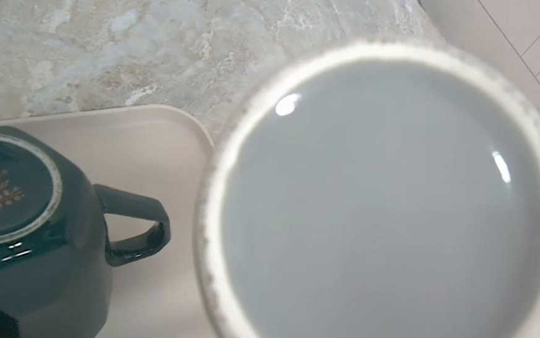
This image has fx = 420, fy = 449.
Please report the distance between the lens and the spot at (107,242). Measure in millimetres. Answer in JSON.
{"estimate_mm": 227}

Please report the distance between the lens and the spot at (482,38). Measure in millimetres. Answer in JSON.
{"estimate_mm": 631}

Please report the distance between the lens and the spot at (533,91). Measure in millimetres. Answer in JSON.
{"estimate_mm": 568}

